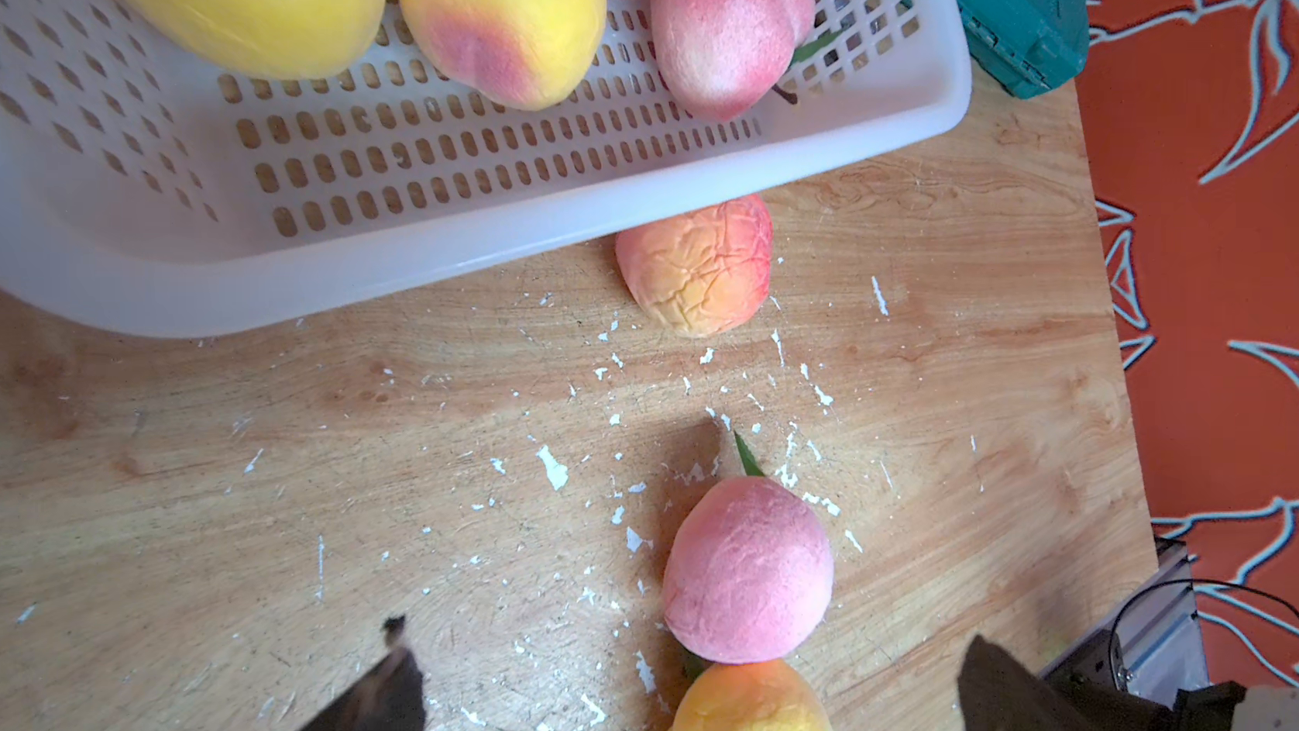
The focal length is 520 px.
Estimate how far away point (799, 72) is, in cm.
31.3
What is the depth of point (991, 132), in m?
0.467
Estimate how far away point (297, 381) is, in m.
0.196
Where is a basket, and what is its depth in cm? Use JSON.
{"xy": [166, 195], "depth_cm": 14.5}
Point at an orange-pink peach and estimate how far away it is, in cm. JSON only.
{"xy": [693, 260], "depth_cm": 22.1}
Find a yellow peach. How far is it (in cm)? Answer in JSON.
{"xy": [270, 1], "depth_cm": 14.9}
